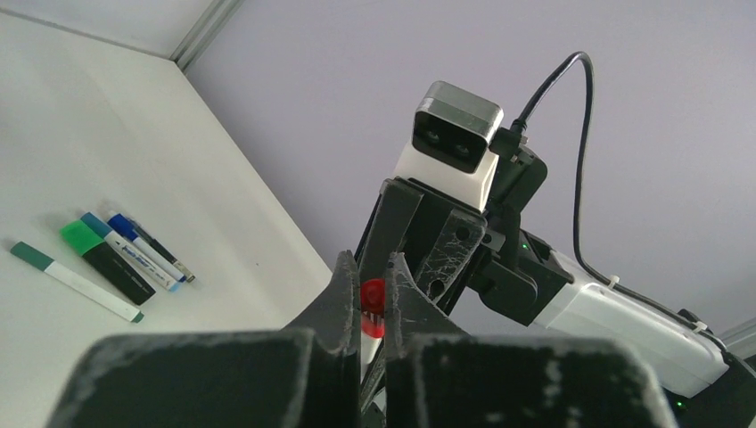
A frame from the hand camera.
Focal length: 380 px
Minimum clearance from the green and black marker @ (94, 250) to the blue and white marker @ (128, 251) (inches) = 0.7
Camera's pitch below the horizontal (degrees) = 19
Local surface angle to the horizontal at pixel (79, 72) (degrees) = 0
